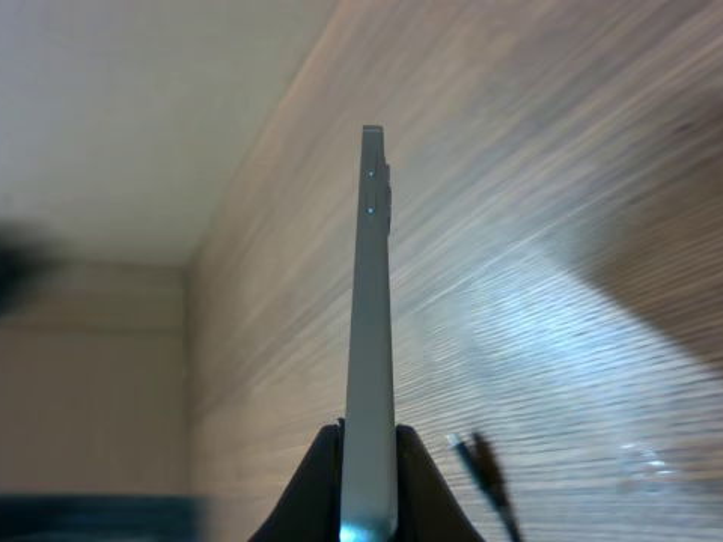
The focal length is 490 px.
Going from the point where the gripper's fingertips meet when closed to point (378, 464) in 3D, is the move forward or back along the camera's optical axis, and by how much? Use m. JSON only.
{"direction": "back", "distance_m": 0.025}

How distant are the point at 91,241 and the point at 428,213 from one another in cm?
62.5

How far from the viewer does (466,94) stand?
0.890ft

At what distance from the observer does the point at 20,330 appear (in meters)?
0.728

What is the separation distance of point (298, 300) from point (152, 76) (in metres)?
0.251

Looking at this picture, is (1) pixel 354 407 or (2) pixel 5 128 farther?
(2) pixel 5 128

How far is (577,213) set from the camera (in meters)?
0.207

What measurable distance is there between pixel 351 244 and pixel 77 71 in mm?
304

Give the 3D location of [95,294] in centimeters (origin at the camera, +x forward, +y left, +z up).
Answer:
(79.3, 42.9, -3.8)

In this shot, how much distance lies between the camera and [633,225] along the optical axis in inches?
7.31

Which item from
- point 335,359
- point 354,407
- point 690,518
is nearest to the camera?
point 354,407

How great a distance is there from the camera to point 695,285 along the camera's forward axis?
0.544 feet

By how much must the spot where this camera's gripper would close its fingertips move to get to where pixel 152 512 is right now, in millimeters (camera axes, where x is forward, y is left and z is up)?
(40, 59, -32)

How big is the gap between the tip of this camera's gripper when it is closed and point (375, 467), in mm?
26

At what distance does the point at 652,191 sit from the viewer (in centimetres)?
18.0

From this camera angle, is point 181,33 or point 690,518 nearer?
point 690,518

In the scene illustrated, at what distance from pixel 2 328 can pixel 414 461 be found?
0.836 metres

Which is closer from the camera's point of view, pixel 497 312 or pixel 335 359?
pixel 497 312

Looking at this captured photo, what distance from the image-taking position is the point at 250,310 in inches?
21.82

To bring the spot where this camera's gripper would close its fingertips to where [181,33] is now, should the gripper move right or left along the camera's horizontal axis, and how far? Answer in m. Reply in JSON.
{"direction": "left", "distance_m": 0.155}

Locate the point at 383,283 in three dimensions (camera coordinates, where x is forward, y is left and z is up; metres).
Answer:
(0.099, -0.004, -0.003)

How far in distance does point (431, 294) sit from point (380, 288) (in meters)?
0.192

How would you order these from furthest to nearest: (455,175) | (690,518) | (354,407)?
1. (455,175)
2. (690,518)
3. (354,407)

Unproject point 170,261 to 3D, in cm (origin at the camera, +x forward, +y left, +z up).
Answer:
(83.1, 32.2, 1.7)

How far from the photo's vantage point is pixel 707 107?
0.545 ft

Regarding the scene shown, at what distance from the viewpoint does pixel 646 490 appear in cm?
17.5

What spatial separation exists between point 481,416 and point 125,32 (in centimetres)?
41.0
